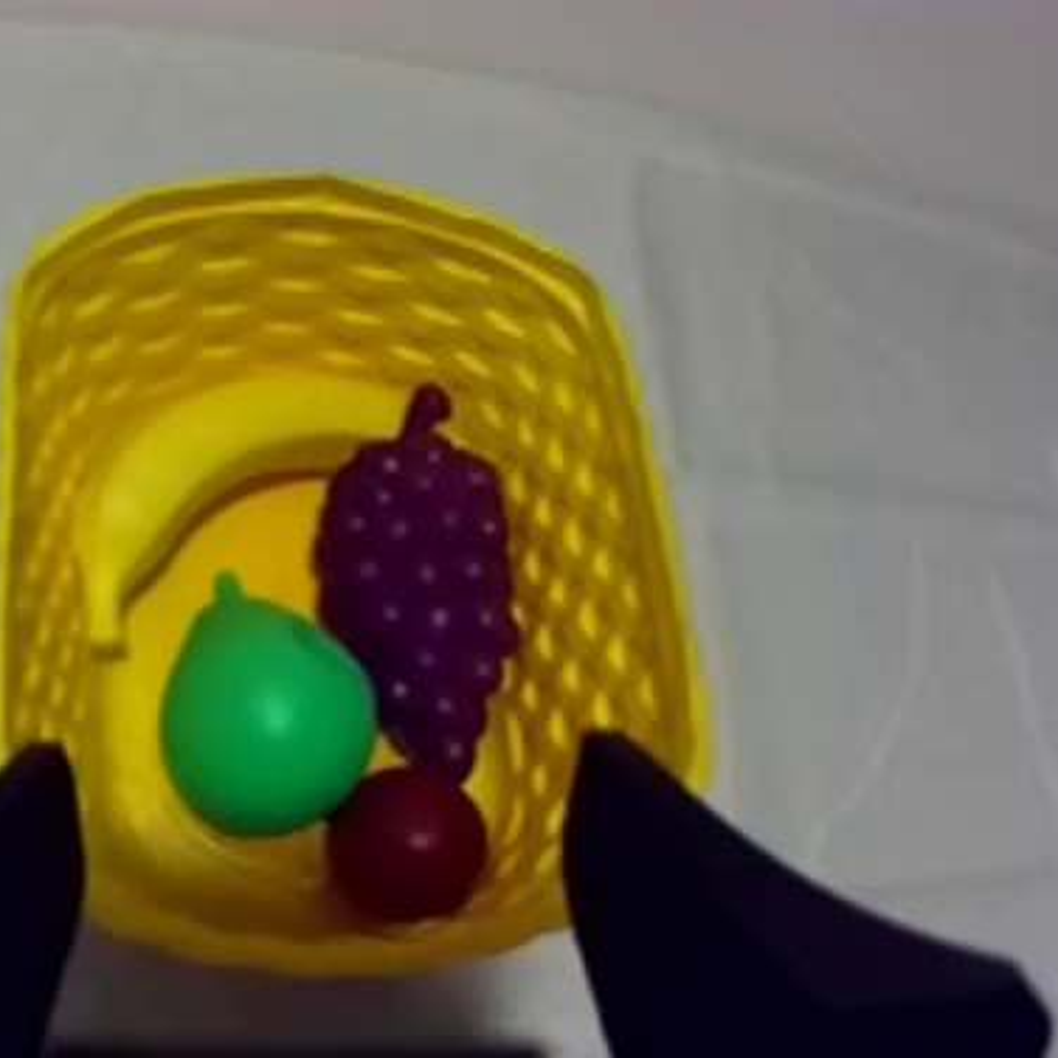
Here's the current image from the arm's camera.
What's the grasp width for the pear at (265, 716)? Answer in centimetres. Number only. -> 6.1
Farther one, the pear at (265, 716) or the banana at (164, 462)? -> banana
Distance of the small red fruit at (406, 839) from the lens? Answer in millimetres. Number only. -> 304
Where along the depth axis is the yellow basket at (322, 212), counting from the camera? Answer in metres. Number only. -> 0.321
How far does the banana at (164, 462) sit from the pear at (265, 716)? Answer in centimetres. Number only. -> 9.3
